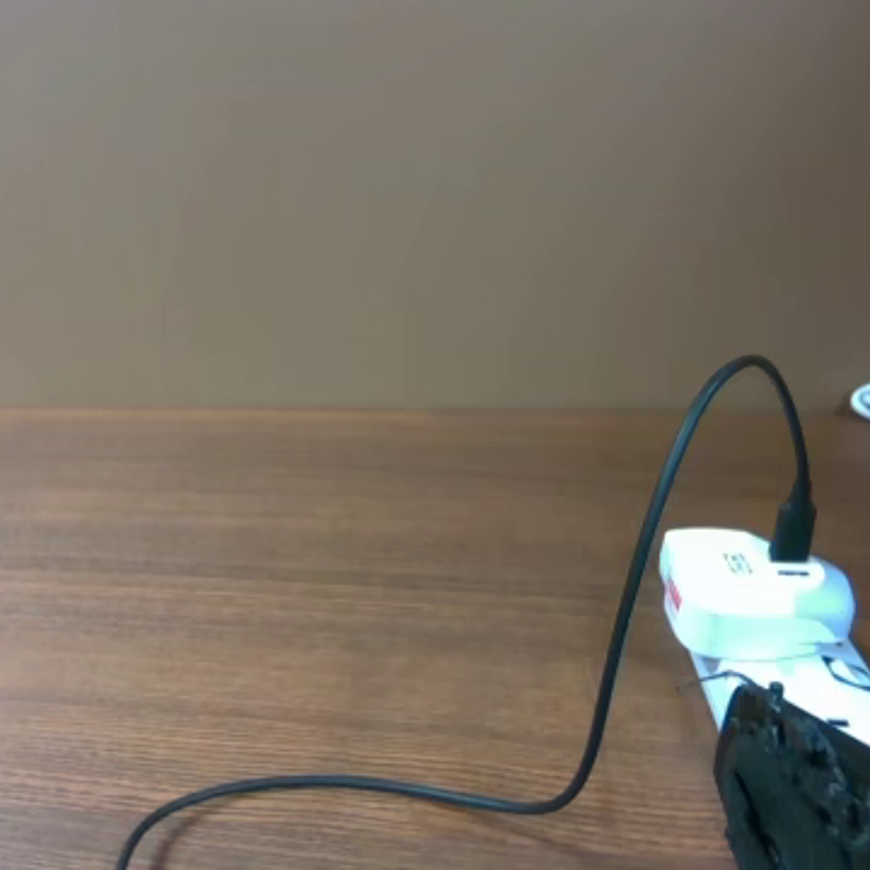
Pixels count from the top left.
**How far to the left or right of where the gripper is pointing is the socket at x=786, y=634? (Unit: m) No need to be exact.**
0.18 right

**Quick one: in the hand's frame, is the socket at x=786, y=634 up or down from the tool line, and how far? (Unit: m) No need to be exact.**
0.14 down

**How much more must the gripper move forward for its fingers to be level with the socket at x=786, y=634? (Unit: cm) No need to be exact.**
19

